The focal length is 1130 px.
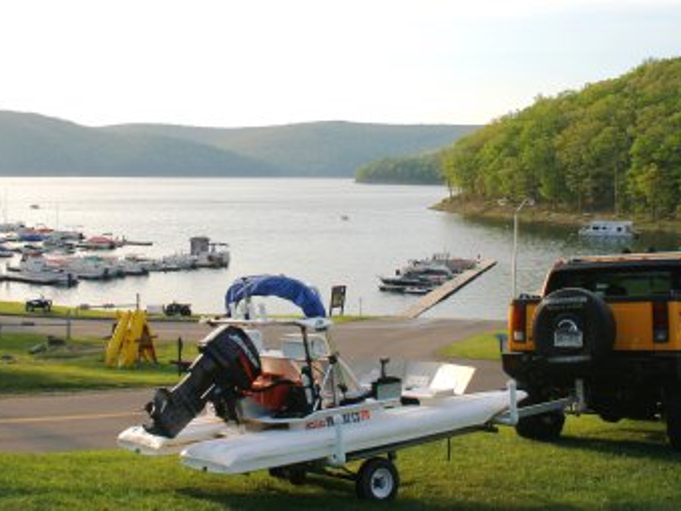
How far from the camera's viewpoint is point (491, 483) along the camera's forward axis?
13.5 meters

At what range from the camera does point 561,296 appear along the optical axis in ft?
50.5

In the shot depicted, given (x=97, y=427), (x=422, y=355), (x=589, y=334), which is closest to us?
(x=589, y=334)

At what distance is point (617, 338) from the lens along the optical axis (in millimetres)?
15423

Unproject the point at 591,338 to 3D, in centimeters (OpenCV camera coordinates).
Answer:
(330, 110, 1494)

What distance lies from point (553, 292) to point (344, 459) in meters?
4.72

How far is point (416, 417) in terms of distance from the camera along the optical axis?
1353 cm

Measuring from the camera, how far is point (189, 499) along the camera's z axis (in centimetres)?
1214

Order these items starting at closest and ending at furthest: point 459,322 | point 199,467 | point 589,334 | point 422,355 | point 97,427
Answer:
1. point 199,467
2. point 589,334
3. point 97,427
4. point 422,355
5. point 459,322

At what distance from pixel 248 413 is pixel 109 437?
6.90 m

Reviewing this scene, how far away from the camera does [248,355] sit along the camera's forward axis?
1276cm

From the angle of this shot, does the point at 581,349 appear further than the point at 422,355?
No

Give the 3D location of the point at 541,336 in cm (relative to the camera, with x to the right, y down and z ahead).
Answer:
(273, 111, 1546)

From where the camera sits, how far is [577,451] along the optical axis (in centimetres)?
1562

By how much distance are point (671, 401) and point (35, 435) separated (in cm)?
1036

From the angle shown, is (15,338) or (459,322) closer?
(15,338)

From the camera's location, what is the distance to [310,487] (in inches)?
527

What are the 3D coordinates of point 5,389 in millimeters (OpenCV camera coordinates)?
(-7469, 2974, 25027)

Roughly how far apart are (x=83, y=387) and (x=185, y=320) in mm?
25443

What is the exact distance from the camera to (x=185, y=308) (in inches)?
2327

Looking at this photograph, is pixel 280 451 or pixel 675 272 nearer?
pixel 280 451

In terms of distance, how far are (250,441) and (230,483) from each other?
1466 mm

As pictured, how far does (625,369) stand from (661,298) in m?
1.05
